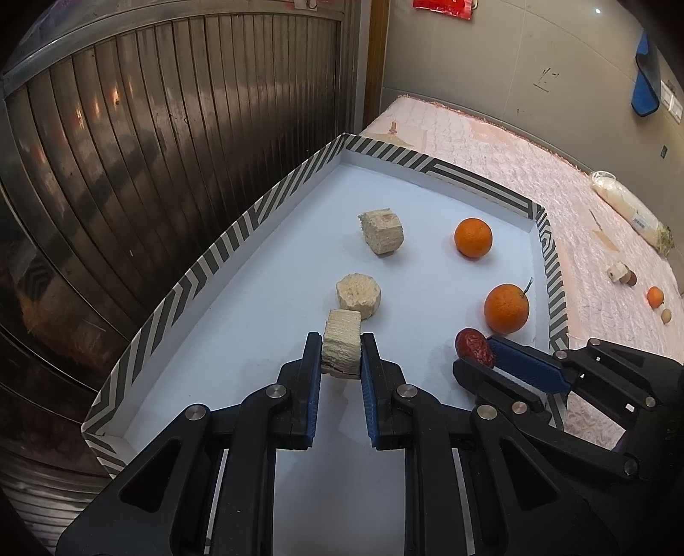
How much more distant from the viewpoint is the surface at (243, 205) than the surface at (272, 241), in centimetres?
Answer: About 18.0 centimeters
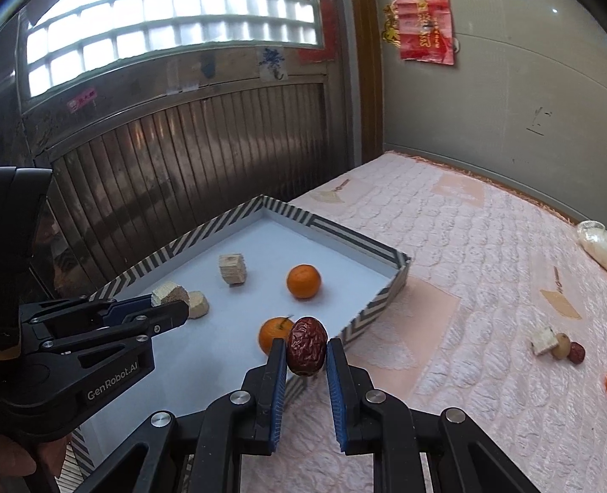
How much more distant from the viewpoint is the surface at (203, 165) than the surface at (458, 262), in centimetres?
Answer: About 15.8 centimeters
